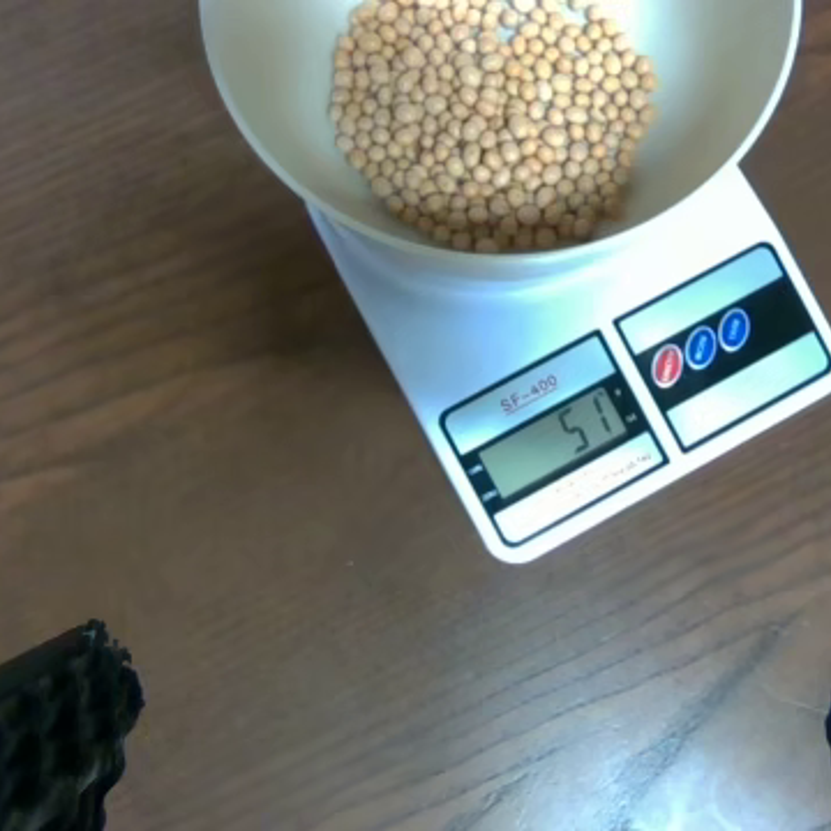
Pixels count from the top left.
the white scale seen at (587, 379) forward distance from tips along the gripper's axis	0.181 m
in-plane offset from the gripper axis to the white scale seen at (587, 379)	right by 0.036 m, down by 0.036 m
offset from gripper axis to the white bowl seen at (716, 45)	right by 0.072 m, up by 0.074 m
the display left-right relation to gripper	right
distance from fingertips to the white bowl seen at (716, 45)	0.219 m
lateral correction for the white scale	right
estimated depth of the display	0.272 m
